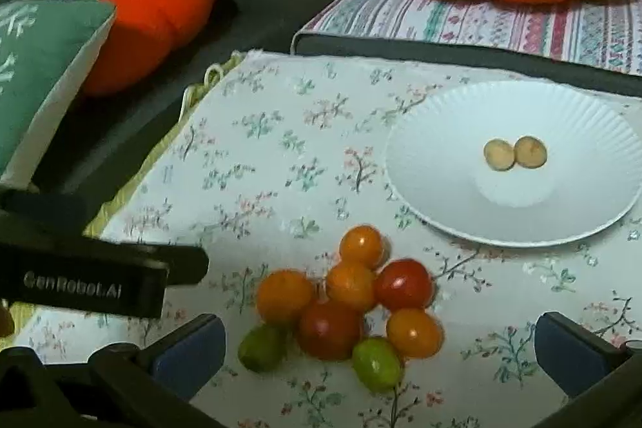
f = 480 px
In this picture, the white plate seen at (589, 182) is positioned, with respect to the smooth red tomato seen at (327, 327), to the right.
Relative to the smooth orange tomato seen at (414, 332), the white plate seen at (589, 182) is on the right in the image.
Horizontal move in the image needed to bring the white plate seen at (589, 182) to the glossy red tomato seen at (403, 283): left.
